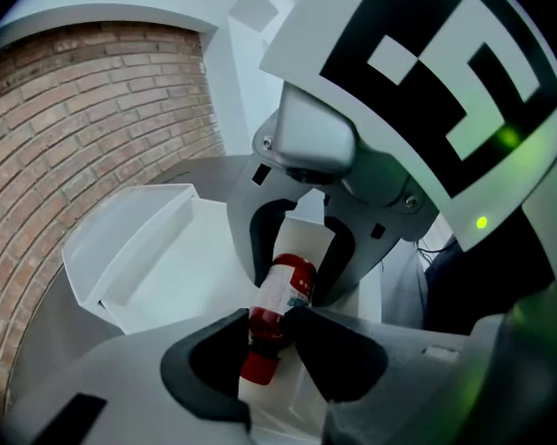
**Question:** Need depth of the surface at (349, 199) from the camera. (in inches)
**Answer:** 3.6 inches

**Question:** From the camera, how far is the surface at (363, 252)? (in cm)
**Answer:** 10.3 centimetres

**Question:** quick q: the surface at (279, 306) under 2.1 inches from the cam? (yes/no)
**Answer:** No

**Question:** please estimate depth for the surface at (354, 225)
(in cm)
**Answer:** 9.8 centimetres

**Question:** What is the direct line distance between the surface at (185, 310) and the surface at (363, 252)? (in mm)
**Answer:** 178 millimetres

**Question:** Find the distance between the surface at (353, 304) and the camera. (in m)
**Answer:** 0.096 metres

